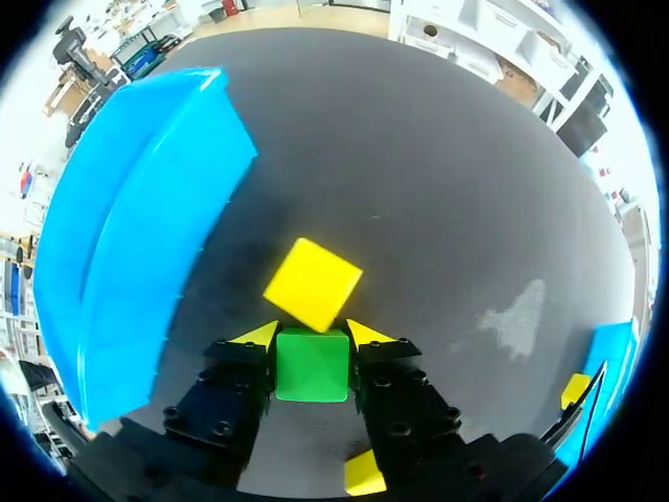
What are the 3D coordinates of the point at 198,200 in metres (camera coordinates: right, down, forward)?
(-0.068, -0.024, 0.107)

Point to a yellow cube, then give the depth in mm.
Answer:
(314, 283), 85 mm

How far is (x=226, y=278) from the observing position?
119mm

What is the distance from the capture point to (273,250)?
120 mm

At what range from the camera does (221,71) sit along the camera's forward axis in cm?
7.1

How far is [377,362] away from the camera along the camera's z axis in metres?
0.068

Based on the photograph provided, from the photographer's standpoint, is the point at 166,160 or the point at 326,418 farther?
the point at 326,418

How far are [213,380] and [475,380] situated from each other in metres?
0.137

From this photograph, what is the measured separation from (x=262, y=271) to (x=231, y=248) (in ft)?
0.081

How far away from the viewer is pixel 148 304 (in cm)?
9.2

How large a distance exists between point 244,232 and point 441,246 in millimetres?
113

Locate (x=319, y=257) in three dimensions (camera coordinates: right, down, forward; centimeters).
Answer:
(-0.1, 0.5, 8.7)

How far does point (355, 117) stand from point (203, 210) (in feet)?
0.386

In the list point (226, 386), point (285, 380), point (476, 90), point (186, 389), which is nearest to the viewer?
point (226, 386)

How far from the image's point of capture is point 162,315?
0.348 feet

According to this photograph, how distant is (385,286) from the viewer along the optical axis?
0.109m

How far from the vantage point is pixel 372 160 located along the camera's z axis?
0.126 m

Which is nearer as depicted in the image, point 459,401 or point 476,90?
point 459,401

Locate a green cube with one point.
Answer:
[312, 365]
